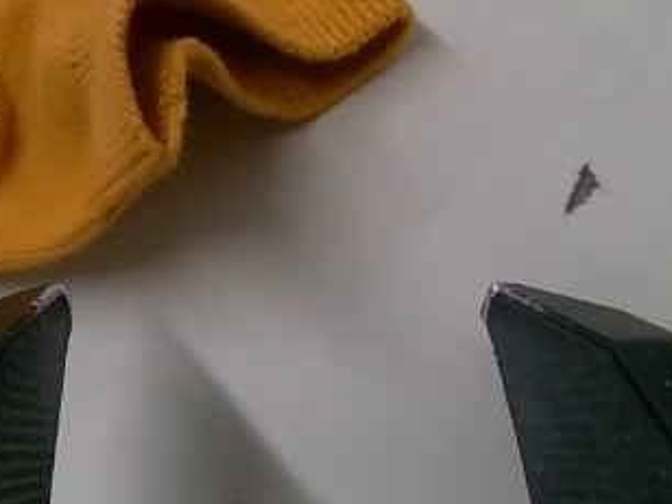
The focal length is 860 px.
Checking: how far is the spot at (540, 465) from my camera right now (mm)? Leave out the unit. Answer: 95
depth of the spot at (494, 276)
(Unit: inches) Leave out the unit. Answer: 4.3
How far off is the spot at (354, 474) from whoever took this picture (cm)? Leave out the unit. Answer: 10.4
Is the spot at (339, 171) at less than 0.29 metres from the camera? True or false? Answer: true
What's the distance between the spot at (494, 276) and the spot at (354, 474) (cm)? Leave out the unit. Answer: 3.0
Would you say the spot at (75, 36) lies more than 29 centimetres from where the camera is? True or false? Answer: false
